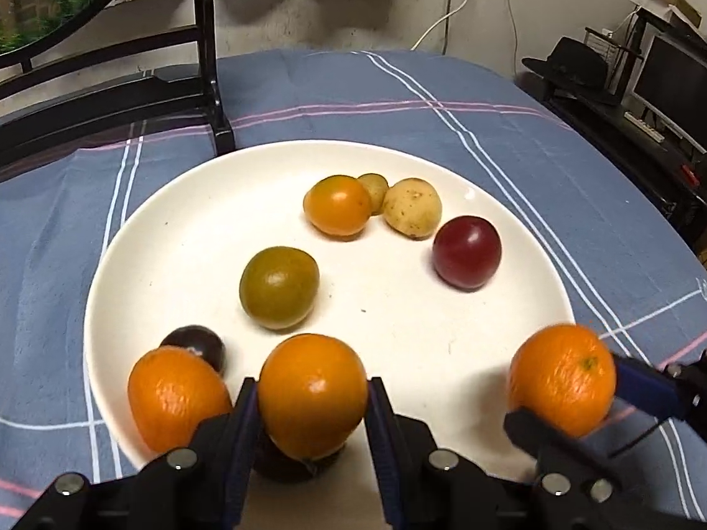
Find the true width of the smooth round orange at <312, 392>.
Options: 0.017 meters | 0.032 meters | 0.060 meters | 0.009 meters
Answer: 0.032 meters
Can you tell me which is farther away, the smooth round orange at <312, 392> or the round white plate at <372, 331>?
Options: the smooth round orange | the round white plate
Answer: the round white plate
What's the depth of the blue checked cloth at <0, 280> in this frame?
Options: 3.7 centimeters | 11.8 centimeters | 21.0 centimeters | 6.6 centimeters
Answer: 21.0 centimeters
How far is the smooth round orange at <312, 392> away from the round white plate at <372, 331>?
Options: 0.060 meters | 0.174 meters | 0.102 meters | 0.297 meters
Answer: 0.102 meters
